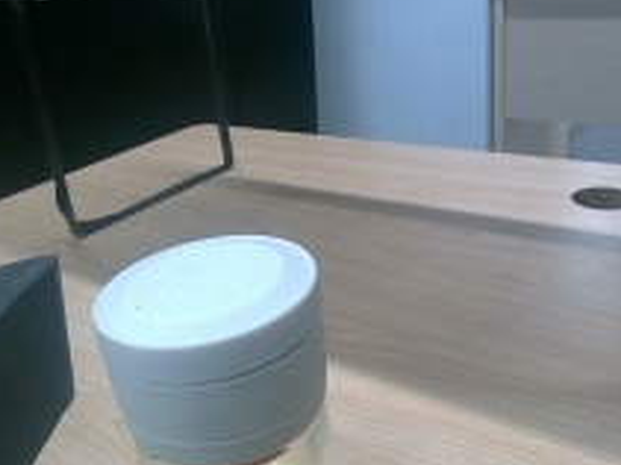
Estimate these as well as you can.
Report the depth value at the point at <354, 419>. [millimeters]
Close to 357 millimeters.
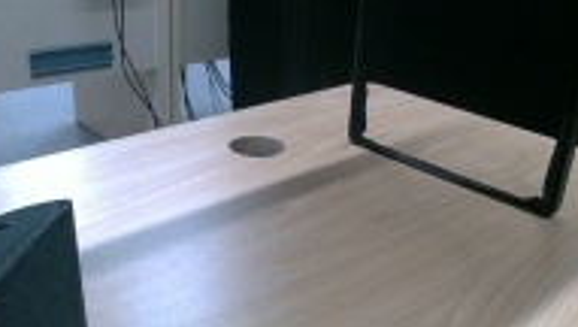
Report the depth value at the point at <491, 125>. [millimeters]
Close to 778 millimeters.
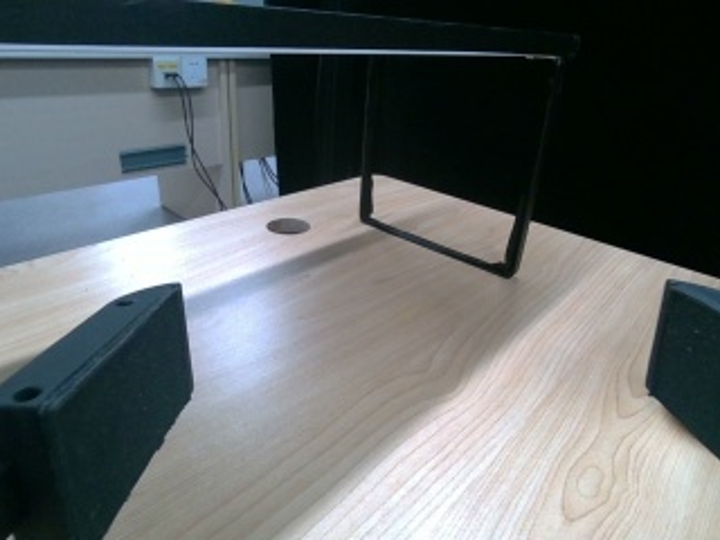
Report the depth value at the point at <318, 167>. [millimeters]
Close to 1761 millimeters.
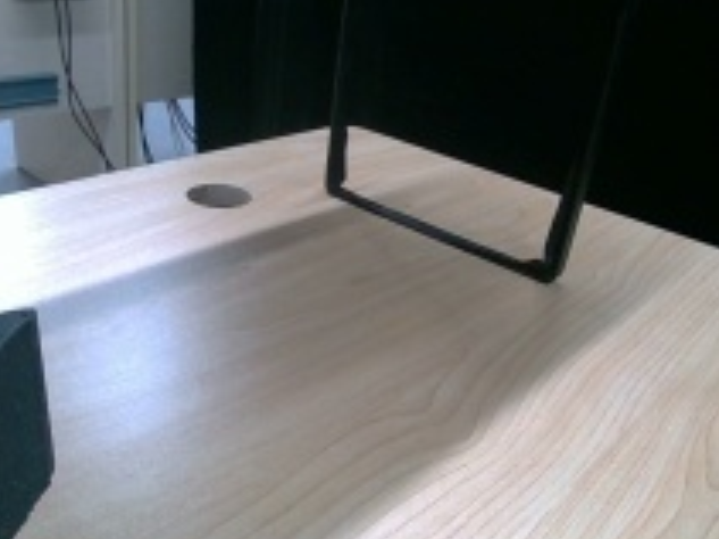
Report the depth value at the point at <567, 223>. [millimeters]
Close to 558 millimeters.
